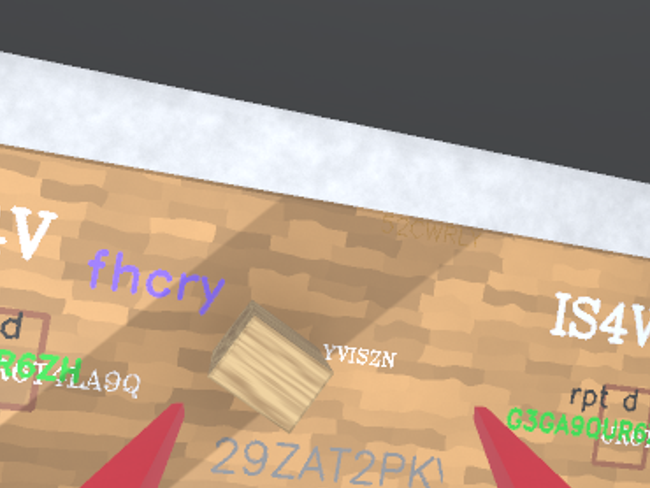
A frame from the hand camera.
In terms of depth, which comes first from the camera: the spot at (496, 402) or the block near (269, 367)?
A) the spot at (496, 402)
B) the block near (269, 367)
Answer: B
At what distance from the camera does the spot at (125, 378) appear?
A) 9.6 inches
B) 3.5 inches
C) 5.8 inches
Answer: A
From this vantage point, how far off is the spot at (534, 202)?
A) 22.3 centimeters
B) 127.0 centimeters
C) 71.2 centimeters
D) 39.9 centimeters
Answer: B
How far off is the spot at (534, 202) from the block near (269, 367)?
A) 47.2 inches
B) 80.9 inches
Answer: A
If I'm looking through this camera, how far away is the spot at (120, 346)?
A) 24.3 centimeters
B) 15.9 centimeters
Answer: A
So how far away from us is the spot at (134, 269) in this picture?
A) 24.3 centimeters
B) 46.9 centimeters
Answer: A
